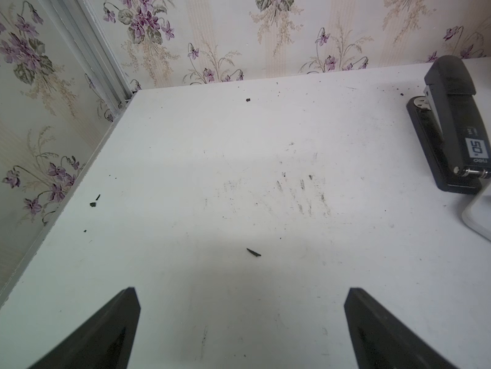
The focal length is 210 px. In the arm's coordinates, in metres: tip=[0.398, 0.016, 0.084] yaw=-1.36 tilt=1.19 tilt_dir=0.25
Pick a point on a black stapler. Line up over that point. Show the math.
Black stapler: at (454, 128)
Spot straight below the gripper: (259, 327)
Gap right in the image ~ 0.196 m
Gap up in the image ~ 0.141 m
Image right, in the arm's axes = (cos(yaw), sin(yaw)) = (cos(-1.36), sin(-1.36)) = (0.209, -0.978)
Image up, in the arm's axes = (-sin(yaw), cos(yaw)) = (0.978, 0.209)
Move = gap right * image right + gap up * image up = 0.196 * (0.209, -0.978) + 0.141 * (0.978, 0.209) = (0.179, -0.162) m
Goal = tip + move = (0.398, 0.016) + (0.179, -0.162) = (0.577, -0.146) m
Length of the move = sqrt(0.179**2 + (-0.162)**2) = 0.241 m
Lined up before the move (within 0.02 m)? 0.241 >= 0.02, so no
